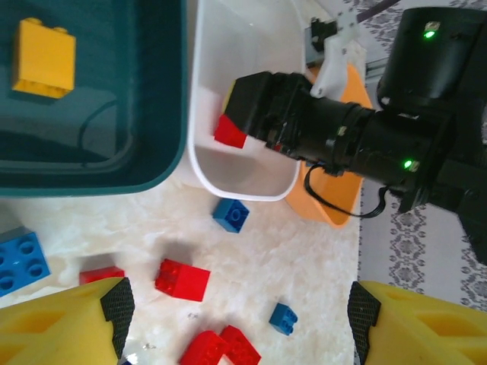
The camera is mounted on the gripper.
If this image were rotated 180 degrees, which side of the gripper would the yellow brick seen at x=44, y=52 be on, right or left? right
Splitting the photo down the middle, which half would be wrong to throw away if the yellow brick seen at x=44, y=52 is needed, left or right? left
